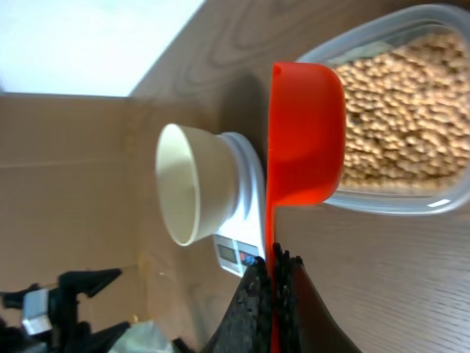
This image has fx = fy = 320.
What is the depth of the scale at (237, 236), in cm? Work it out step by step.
Actual size: about 22.0 cm
Edge pixels: (239, 134), (239, 276)
Size in pixels = 276 - 134 = 142 px
Depth = focal length * actual size / size in pixels = 320 * 22.0 / 142 = 49.6 cm
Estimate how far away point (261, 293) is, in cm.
8.1
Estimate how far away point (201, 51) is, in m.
0.58
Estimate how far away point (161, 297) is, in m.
0.98
